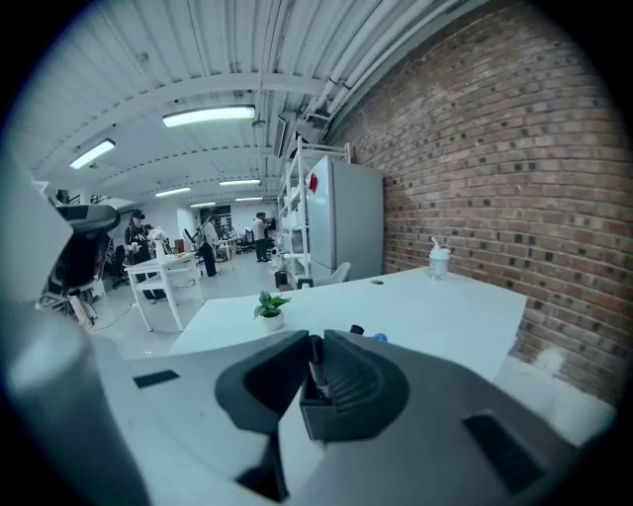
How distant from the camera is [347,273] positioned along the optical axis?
0.716 m

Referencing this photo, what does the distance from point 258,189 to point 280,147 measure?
2263 millimetres

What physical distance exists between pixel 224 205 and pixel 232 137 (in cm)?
248.6

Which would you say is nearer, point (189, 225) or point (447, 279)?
point (447, 279)

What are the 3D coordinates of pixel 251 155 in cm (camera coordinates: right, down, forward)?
(-146.5, -225.8, 285.9)

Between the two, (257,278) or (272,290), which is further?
(257,278)

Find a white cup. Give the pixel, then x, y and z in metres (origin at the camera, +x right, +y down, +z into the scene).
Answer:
(437, 260), at (0.573, 0.024, 0.594)

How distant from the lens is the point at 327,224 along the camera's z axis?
42.94 inches

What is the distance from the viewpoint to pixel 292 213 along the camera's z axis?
7.401 ft

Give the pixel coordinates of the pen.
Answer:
(314,368)

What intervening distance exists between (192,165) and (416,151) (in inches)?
183.05

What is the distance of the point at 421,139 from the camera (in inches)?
31.18

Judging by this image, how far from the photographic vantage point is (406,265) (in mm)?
1114

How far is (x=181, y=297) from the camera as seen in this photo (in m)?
2.073

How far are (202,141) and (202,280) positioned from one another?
2993 millimetres

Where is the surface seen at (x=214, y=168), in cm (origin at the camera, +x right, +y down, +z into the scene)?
(-285.3, -242.5, 334.3)

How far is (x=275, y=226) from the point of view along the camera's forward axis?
4471mm

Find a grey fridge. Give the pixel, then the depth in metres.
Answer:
[346,222], 1.110 metres

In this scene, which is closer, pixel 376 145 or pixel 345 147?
pixel 376 145

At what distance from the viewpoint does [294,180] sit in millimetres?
2404

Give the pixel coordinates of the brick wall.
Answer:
(514, 178)
